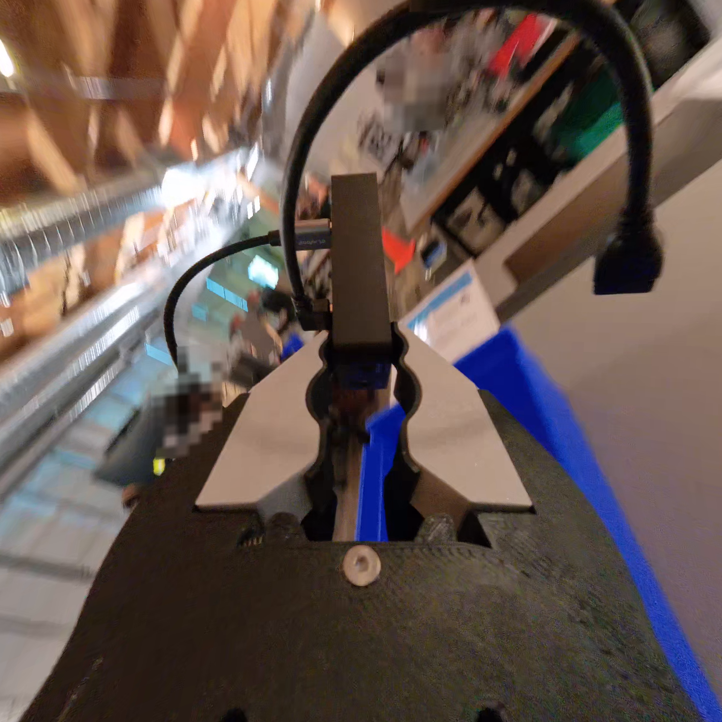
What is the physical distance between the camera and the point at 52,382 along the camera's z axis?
3.924 metres

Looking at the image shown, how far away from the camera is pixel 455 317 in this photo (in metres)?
0.524

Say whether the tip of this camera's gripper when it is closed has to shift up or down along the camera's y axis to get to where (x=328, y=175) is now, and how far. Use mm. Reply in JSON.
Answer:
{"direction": "up", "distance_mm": 2999}

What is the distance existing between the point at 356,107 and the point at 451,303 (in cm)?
518.2

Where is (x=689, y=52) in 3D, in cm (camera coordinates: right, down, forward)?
(141.2, -132.5, 130.1)

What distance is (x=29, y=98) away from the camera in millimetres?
2483

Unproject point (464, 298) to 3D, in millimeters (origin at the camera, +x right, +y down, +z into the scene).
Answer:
(182, -109, 530)

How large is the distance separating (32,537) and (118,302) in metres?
3.493

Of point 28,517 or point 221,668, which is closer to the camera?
point 221,668

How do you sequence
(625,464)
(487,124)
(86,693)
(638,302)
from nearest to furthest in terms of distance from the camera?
(86,693) < (625,464) < (638,302) < (487,124)

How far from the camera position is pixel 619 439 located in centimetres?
25.0

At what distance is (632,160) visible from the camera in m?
0.096

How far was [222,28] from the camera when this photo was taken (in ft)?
12.798

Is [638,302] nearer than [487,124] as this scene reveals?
Yes

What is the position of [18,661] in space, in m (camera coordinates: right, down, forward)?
(-4.221, 3.706, 3.739)

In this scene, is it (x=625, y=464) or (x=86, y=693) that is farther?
(x=625, y=464)

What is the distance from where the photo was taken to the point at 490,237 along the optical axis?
225.7 centimetres

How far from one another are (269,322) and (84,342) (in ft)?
8.210

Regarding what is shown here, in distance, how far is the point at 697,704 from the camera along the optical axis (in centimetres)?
13.8

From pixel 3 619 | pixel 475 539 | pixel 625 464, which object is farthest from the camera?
pixel 3 619

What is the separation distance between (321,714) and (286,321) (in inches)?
190.89

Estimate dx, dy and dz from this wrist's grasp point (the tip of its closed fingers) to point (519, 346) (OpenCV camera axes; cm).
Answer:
(13.5, 0.3, 10.5)

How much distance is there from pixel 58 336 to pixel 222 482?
5.390 metres

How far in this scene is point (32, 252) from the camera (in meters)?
2.179

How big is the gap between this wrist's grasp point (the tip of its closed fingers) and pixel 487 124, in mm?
1702

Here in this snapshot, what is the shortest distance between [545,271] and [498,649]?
1.509ft

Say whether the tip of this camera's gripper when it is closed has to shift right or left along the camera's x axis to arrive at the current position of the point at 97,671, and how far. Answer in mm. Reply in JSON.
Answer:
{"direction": "left", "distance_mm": 35}
